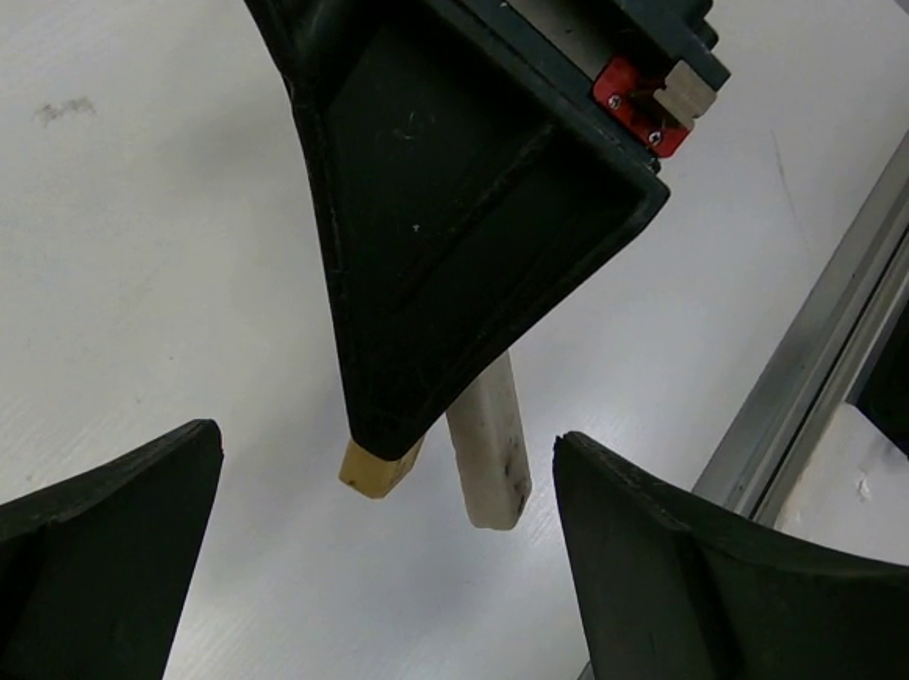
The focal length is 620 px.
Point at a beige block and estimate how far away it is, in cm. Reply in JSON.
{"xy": [377, 465], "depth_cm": 14.5}
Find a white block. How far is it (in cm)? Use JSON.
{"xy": [490, 444], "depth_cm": 14.4}
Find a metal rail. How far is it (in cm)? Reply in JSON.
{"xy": [833, 302], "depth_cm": 41.4}
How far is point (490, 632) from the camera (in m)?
0.304
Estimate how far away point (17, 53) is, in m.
0.303
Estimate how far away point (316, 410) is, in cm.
30.5
